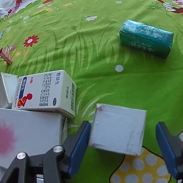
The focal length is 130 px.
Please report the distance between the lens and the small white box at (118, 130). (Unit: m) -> 0.10 m.
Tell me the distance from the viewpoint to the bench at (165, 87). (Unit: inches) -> 6 in.
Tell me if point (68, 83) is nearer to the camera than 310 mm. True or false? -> True.
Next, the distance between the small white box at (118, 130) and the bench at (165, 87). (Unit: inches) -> 3 in.
